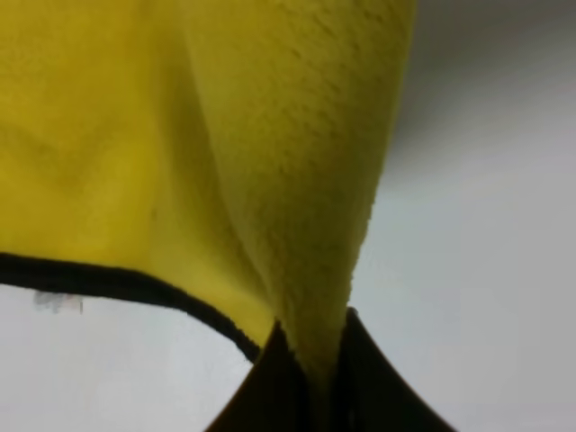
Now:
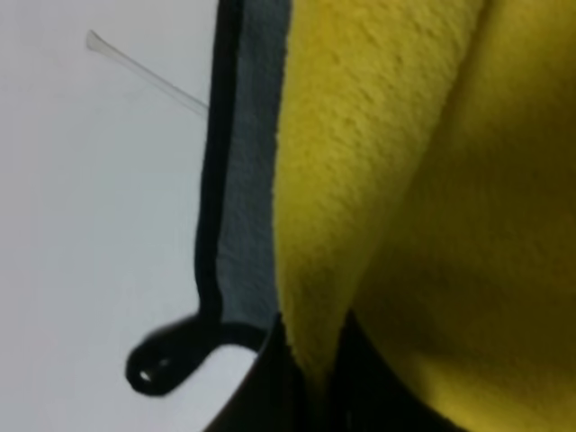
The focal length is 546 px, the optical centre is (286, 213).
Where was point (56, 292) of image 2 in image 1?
out of view
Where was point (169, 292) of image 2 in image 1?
out of view
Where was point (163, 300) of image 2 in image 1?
out of view
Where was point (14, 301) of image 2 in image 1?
out of view
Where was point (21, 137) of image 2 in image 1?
out of view
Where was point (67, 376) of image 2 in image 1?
out of view
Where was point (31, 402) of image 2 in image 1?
out of view
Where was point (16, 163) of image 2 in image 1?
out of view
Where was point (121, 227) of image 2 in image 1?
out of view
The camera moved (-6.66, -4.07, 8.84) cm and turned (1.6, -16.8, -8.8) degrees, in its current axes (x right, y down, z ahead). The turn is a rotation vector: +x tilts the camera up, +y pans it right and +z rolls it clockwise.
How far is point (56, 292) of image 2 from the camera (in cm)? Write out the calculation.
In image 1: out of view, so can't triangulate
Estimated depth ≈ 21.6 cm
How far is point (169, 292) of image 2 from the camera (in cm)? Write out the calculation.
In image 1: out of view, so can't triangulate
Estimated depth ≈ 19.7 cm
